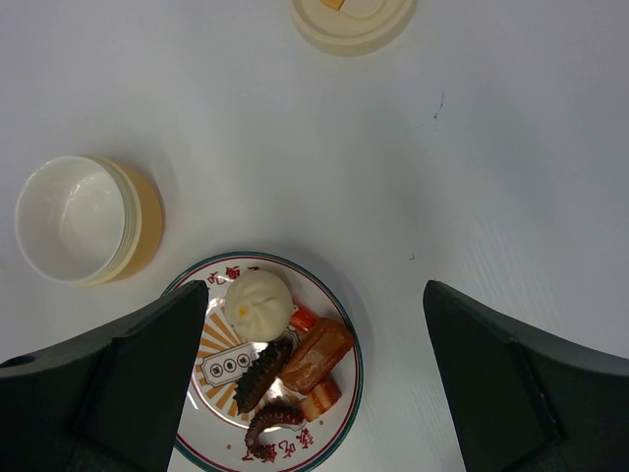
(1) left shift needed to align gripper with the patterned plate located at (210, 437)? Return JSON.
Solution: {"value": true}
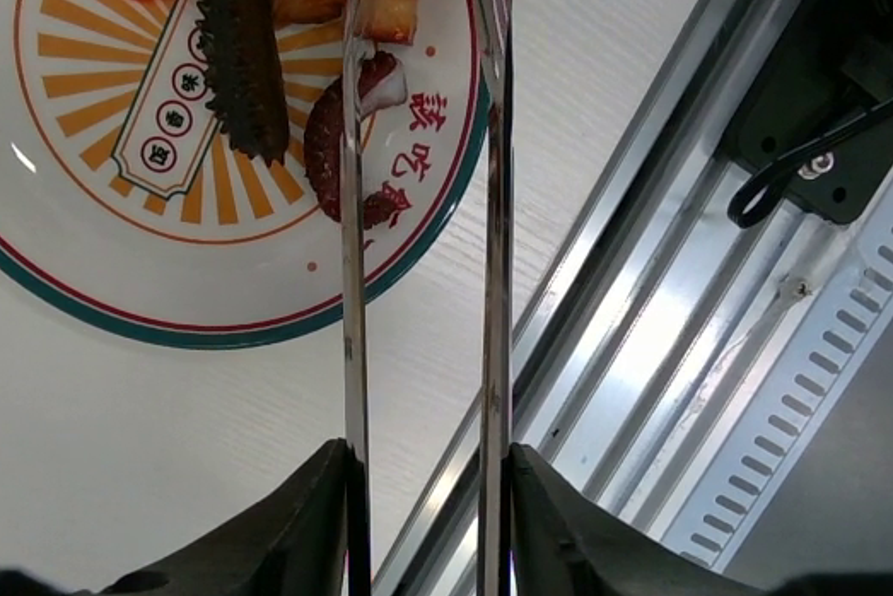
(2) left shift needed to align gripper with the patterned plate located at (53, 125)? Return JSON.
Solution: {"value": true}
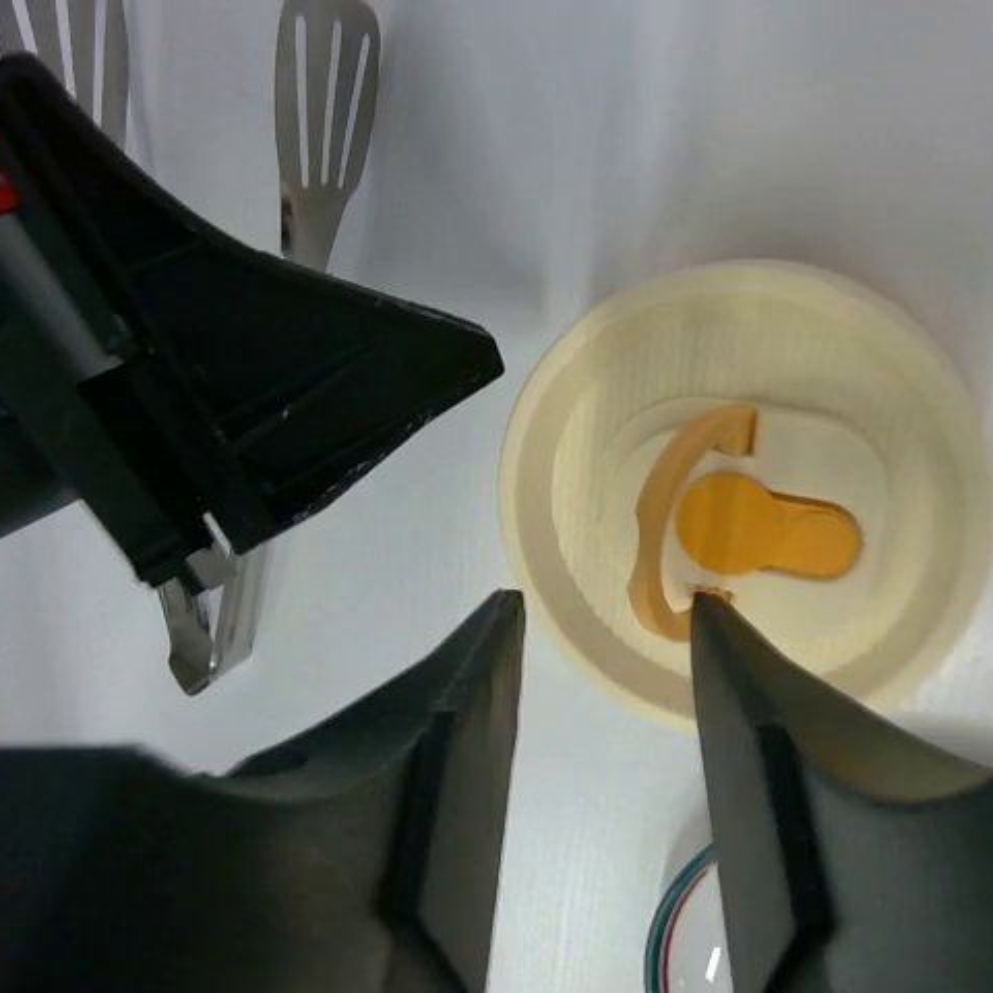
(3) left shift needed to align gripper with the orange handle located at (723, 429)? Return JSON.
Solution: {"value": false}
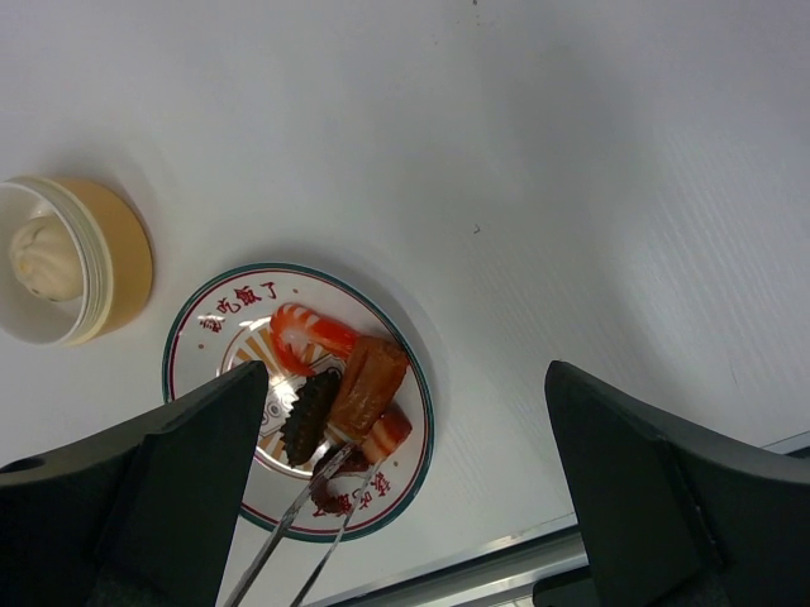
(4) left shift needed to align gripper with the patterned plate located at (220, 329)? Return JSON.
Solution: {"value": true}
